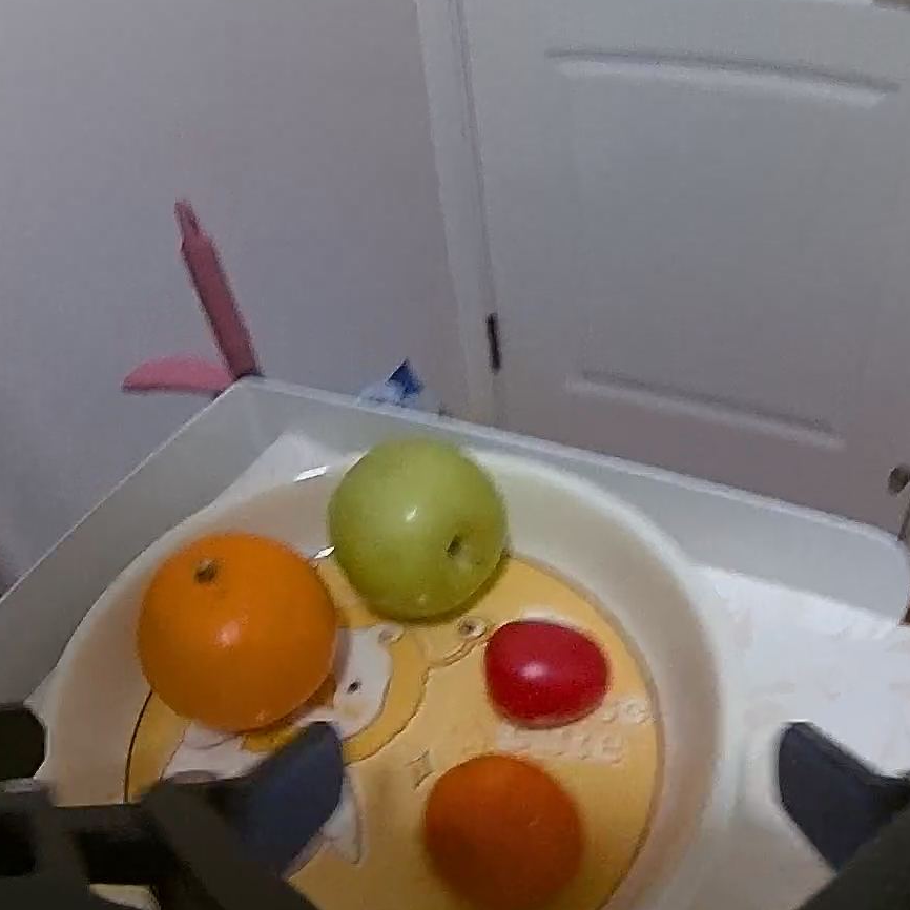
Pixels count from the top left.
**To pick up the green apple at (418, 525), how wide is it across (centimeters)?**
roughly 5.5 centimeters

